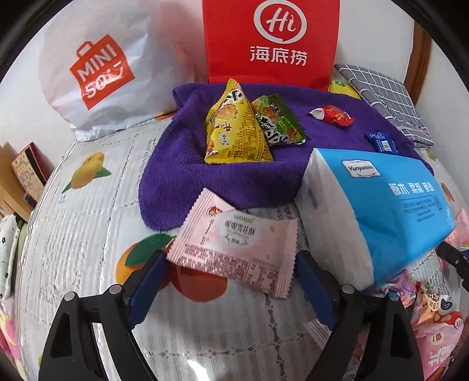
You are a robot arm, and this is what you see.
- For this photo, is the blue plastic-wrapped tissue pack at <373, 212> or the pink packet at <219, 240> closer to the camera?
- The blue plastic-wrapped tissue pack is in front.
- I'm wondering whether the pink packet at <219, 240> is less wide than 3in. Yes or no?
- Yes.
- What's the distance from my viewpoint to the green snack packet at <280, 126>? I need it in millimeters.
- The green snack packet at <280, 126> sits about 152mm away.
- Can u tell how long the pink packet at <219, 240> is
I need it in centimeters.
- I'd say 8cm.
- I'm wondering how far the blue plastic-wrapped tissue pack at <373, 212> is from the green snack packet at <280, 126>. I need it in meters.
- That's roughly 0.11m.
